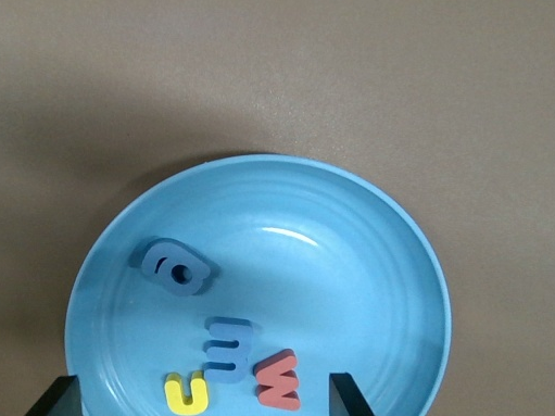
Measure the sideways offset of the blue plate seen at [319, 260] from the jaws. Measure in millimeters.
Answer:
Probably 57 mm to the right.
How much more forward travel do the fingers need to be level with the blue plate seen at [319, 260], in millimeters?
Answer:
Still 63 mm.
Vertical misalignment, gripper frame, to the blue plate seen at [319, 260]: how much and which way, in millimeters?
Answer:
Nudge it 35 mm up.
